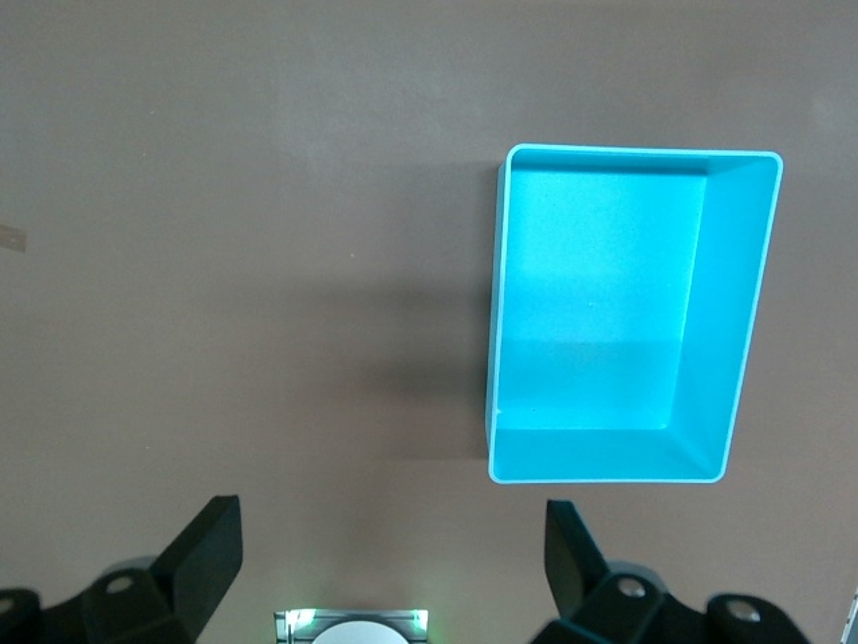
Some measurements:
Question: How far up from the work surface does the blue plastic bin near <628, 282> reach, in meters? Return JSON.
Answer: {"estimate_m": 0.095}

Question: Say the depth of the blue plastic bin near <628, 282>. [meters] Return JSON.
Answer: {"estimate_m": 0.567}

